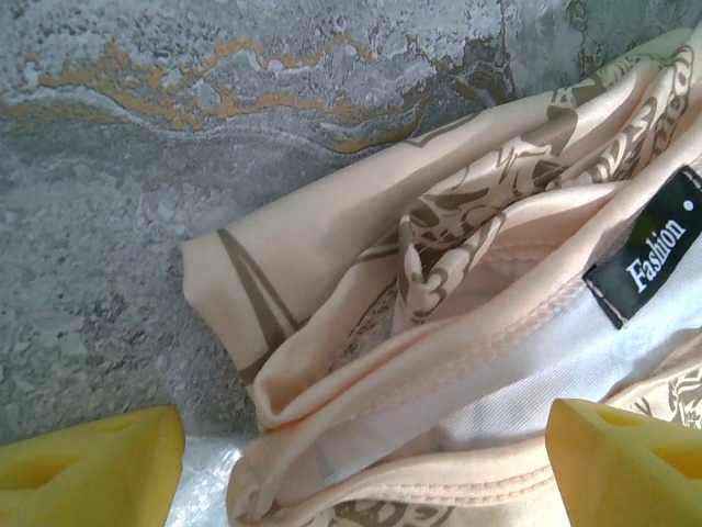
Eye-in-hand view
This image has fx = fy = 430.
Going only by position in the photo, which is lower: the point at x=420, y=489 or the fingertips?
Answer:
In the photo, the point at x=420, y=489 appears lower than the fingertips.
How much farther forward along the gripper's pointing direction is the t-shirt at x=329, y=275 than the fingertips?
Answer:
Still 0.6 in.
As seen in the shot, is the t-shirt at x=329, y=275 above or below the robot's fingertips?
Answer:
In the shot, the t-shirt at x=329, y=275 is above the robot's fingertips.
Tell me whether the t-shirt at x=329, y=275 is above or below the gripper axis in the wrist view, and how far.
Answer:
Looks like 1.1 in up.
